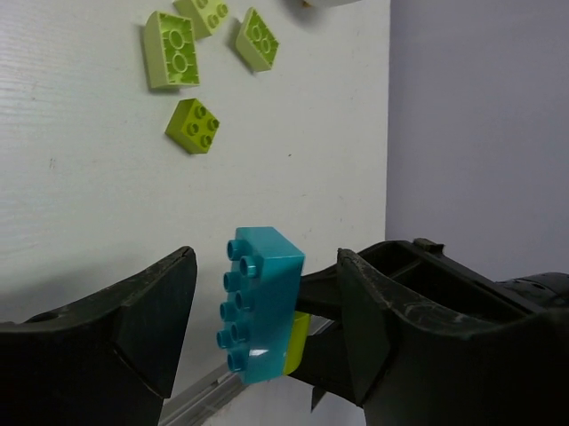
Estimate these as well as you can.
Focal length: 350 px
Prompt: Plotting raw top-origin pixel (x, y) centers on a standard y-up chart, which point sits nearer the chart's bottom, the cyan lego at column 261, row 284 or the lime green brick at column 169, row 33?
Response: the lime green brick

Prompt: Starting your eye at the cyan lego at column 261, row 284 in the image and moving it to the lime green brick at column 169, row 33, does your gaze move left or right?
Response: left

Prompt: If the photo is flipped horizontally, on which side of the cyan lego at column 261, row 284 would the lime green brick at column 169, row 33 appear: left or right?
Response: right

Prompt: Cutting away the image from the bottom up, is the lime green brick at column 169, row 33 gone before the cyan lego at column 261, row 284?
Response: no

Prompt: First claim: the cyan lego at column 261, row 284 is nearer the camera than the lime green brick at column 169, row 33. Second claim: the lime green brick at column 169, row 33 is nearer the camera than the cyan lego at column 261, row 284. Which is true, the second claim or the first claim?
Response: the first claim

